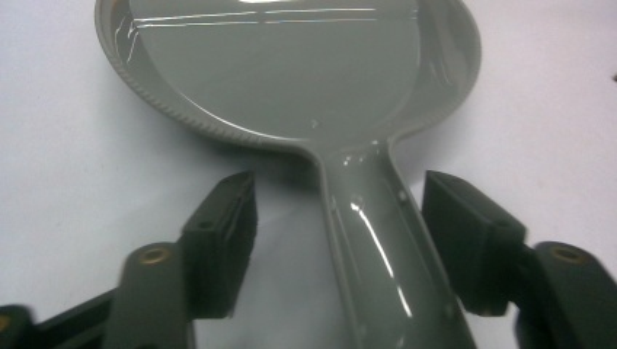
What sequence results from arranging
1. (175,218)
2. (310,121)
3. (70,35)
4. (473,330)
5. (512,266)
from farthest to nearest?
(70,35) → (310,121) → (175,218) → (473,330) → (512,266)

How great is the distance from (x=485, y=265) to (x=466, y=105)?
12.3 centimetres

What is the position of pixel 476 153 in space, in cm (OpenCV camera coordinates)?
(8.3, -1.0, 15.3)

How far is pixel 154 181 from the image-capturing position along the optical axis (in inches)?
5.10

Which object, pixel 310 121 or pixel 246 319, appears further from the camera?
pixel 310 121

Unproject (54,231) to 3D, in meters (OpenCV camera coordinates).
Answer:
(-0.094, 0.022, 0.116)

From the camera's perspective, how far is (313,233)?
0.411ft

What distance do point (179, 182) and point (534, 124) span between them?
18.0 cm

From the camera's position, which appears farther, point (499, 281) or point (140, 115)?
point (140, 115)

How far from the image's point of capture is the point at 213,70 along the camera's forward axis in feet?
0.529

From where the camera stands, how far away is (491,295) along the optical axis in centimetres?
7.1

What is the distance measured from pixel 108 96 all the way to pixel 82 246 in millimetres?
73

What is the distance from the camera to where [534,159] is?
15.5 cm

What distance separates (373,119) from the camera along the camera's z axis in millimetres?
151

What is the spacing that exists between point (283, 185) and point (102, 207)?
0.232ft

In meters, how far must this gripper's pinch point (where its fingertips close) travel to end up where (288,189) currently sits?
0.026

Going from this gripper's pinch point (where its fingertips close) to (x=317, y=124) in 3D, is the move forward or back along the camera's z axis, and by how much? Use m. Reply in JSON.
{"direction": "forward", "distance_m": 0.031}

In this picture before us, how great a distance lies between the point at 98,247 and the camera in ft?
0.376

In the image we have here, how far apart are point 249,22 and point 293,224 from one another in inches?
4.73

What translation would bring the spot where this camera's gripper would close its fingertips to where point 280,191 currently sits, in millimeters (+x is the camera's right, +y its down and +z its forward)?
(-22, 1, 19)

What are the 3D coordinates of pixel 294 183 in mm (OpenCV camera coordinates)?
(-5, 4, 129)

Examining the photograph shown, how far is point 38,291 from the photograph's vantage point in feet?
0.349

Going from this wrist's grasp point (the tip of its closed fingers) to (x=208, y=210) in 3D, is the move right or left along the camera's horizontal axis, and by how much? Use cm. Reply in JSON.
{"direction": "left", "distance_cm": 3.4}

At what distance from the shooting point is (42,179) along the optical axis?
125mm

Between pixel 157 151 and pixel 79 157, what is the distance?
0.032 m

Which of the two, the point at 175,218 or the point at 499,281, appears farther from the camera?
the point at 175,218

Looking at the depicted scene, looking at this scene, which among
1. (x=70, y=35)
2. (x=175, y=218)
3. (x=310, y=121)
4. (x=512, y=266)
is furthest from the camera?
(x=70, y=35)
